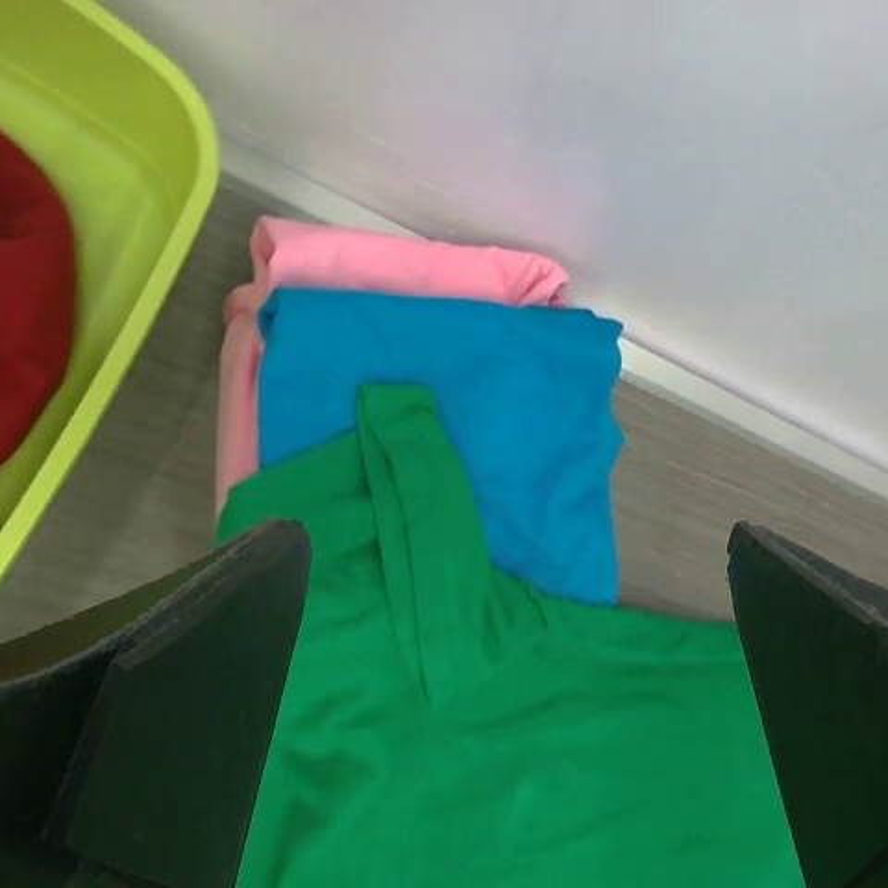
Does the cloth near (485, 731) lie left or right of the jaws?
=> Left.
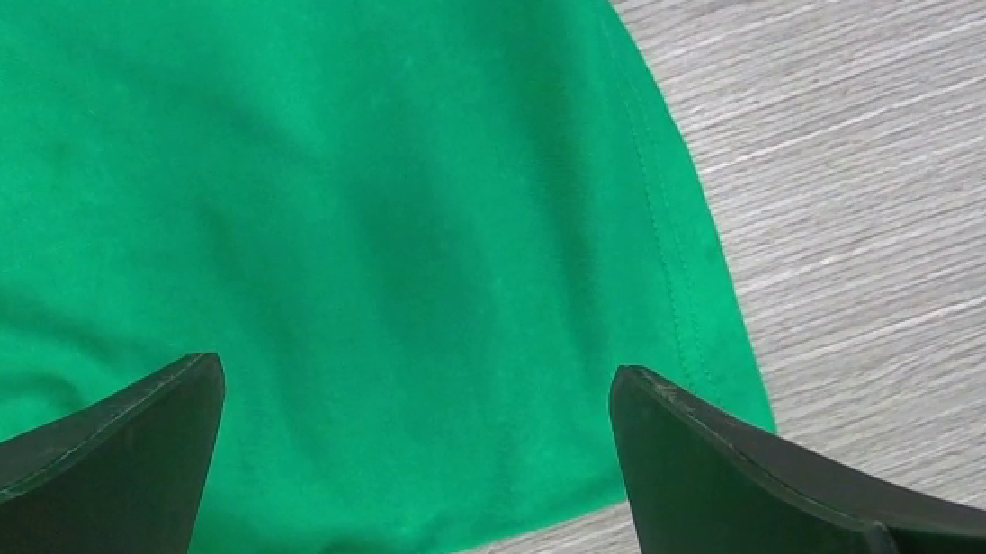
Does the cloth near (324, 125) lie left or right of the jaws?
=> Left.
